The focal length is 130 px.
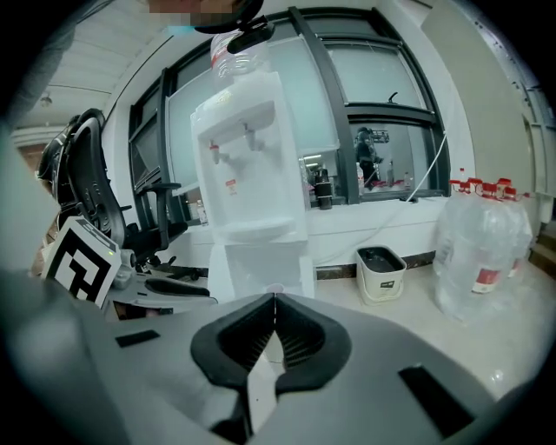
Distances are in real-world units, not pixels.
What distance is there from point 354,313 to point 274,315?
0.065 m

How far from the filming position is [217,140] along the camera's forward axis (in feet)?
1.037

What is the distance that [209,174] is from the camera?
346 mm

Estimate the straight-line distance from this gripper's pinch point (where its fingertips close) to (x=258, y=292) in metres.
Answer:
0.472

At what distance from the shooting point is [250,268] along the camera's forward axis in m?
0.483

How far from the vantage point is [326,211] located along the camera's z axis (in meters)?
0.759

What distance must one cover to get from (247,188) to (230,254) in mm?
238

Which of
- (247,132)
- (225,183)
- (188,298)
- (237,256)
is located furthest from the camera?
(237,256)

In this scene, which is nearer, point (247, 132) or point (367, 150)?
point (247, 132)

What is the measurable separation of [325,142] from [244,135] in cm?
75.3

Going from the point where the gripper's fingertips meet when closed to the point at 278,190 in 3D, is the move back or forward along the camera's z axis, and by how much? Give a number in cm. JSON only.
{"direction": "forward", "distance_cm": 21.3}

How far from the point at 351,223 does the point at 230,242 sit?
1.844 ft

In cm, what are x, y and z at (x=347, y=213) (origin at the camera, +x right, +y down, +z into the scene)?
(37.7, -7.4, 66.0)

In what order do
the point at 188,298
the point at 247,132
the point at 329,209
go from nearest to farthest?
the point at 188,298, the point at 247,132, the point at 329,209

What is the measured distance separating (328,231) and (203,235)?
76.2 centimetres

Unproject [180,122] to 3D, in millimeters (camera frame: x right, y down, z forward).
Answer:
(-996, -1064, 927)

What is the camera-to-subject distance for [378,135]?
0.778 metres

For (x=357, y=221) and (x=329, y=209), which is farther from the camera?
(x=329, y=209)

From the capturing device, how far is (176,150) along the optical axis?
1.030 meters

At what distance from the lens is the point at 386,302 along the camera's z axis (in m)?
0.420

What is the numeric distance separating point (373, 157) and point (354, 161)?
355 millimetres

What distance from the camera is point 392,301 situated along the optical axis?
0.422 metres

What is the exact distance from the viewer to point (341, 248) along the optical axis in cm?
63.2

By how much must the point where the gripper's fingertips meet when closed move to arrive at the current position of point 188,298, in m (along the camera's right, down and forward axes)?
(-0.096, 0.029, 0.015)

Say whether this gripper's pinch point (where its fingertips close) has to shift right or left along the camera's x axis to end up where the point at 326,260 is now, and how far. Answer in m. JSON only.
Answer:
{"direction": "right", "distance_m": 0.261}

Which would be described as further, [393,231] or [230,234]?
[393,231]

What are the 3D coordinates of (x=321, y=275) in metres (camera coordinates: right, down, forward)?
(0.237, 0.268, 0.686)
